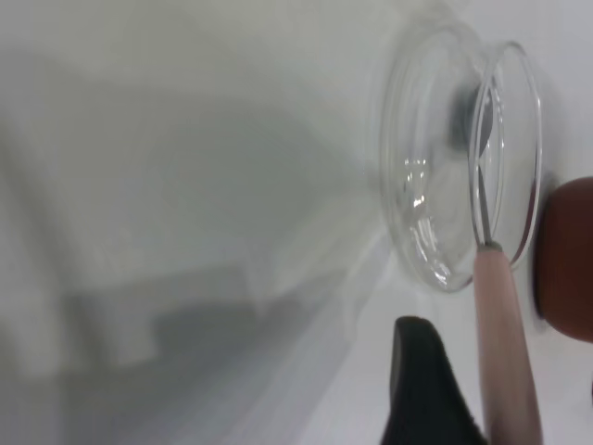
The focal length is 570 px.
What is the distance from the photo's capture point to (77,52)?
0.094 metres

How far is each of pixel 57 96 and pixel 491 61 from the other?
0.195m

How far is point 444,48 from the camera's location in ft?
0.663

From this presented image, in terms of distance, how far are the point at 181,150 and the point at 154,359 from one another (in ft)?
0.133

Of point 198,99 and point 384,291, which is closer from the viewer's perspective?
point 198,99

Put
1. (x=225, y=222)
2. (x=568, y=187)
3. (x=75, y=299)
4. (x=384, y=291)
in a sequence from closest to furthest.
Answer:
(x=75, y=299), (x=225, y=222), (x=384, y=291), (x=568, y=187)

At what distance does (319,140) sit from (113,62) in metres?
0.060

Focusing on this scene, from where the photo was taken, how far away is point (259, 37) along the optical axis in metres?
0.124

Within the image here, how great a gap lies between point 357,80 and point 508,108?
13.1 cm

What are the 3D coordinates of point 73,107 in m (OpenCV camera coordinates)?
(-0.038, -0.020, 0.094)

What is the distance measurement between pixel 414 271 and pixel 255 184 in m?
0.087

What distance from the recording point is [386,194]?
0.574ft

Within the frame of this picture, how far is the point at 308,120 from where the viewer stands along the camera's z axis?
0.453 ft

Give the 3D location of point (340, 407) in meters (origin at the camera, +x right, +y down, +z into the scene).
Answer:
(0.010, 0.049, 0.157)

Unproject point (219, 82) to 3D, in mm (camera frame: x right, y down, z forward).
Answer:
(-17, -30, 116)

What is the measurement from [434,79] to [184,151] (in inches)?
4.59

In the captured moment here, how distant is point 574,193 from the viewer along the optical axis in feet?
0.967

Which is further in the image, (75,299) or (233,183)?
(233,183)

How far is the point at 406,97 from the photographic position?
181 mm

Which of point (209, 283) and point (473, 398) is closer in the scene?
point (209, 283)

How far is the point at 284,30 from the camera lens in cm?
13.0

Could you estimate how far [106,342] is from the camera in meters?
0.102

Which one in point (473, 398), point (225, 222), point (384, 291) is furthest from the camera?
point (473, 398)
